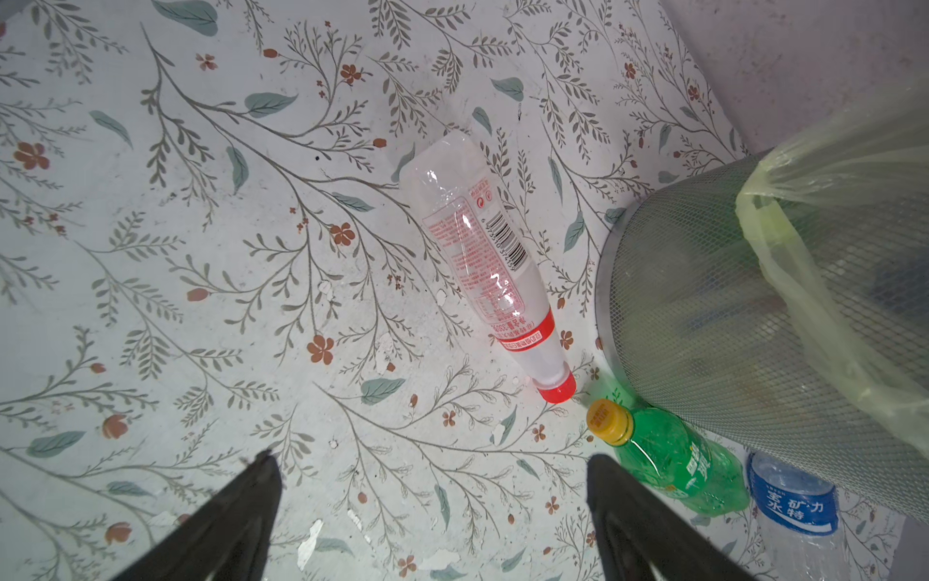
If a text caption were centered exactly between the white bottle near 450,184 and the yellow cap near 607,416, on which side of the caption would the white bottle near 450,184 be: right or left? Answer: Left.
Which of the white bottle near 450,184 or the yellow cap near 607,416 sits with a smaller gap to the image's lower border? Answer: The yellow cap.
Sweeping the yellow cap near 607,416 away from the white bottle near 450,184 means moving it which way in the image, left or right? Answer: Right.
